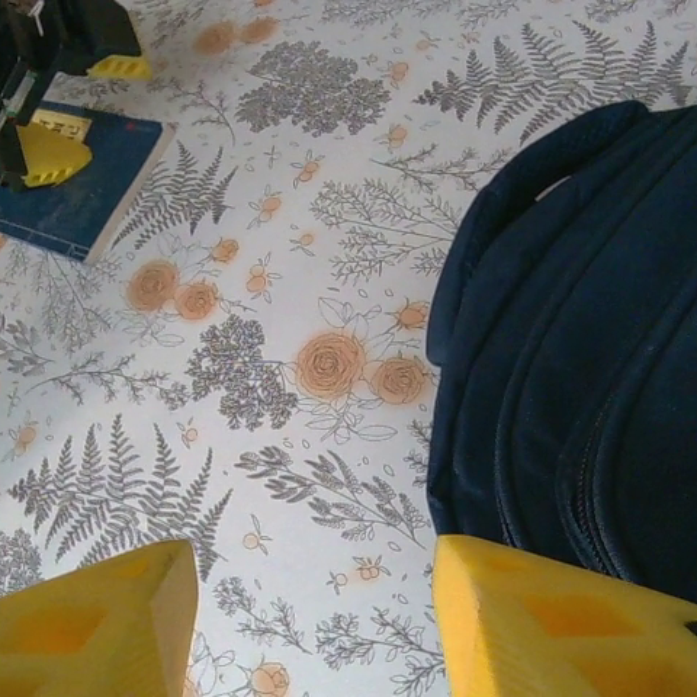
**Which half of the picture would contain the part of the backpack located at (623, 334), left or right, after a flip that keeps the top and bottom edges where they are?
[A] left [B] right**
A

**Between the backpack located at (623, 334) and the image centre, which has the smaller pixel x-coordinate, the object or the centre?
[A] the centre [B] the object**
A

**If you push the book located at (57, 189) sideways from its right side, as seen from the camera, does it move toward the gripper or away from the gripper?
[A] toward the gripper [B] away from the gripper**
B

**To centre the book located at (57, 189) in a zoomed-in view, which direction should the view window pan, left or right?
[A] left [B] right**
A

